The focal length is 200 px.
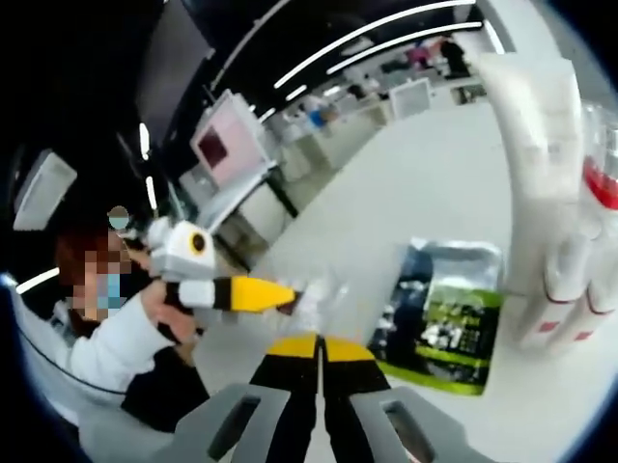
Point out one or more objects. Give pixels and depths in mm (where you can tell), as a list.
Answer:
- small translucent scrap (323, 289)
- counter (425, 183): 323 mm
- dark green pouch (444, 309): 155 mm

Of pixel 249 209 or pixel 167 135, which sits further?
pixel 249 209

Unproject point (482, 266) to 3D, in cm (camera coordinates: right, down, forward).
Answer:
(16.1, 2.6, 15.8)

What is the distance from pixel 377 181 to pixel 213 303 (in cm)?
39.2

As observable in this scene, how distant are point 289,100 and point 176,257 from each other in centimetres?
476.1

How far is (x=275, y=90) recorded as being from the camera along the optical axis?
351.3 cm

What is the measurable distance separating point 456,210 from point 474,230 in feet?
0.161

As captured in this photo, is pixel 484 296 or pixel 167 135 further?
pixel 167 135

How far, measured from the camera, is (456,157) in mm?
330

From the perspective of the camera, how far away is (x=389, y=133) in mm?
683

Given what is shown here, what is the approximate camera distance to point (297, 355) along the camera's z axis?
3.13 inches

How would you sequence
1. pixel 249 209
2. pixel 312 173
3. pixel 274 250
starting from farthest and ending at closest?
pixel 312 173 > pixel 249 209 > pixel 274 250

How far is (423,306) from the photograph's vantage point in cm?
17.0

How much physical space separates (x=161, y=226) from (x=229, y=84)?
4665mm

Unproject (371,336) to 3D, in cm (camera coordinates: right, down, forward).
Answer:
(4.8, 9.3, 18.1)

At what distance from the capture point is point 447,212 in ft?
0.801

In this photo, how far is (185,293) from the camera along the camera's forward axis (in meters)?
0.139

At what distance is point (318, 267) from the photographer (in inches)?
12.09
